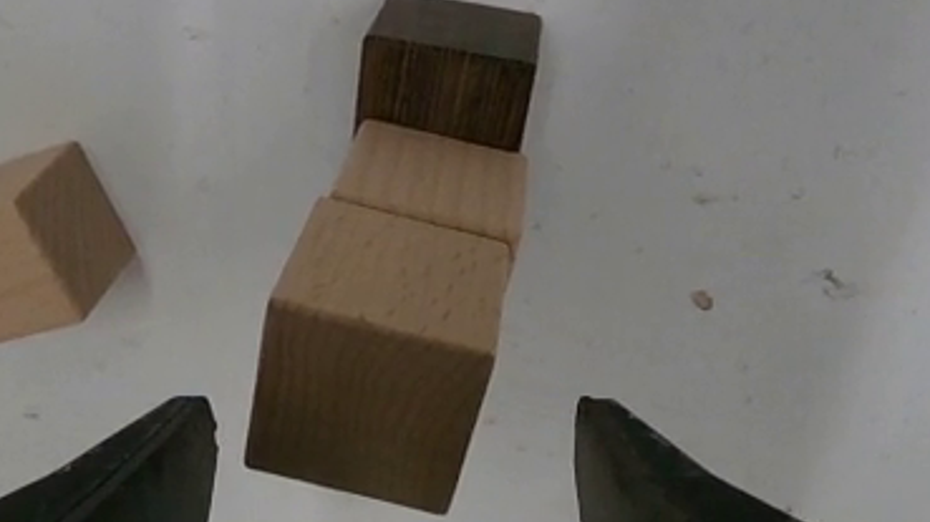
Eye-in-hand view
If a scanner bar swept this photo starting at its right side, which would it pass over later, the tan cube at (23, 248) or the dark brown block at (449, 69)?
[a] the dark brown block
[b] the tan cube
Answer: b
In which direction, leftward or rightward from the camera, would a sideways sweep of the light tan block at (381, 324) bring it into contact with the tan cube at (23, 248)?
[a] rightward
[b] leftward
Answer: b
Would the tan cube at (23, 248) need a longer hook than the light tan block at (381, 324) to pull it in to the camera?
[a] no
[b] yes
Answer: b
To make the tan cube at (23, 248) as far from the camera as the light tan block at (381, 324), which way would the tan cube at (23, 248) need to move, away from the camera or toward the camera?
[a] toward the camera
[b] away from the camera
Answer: a
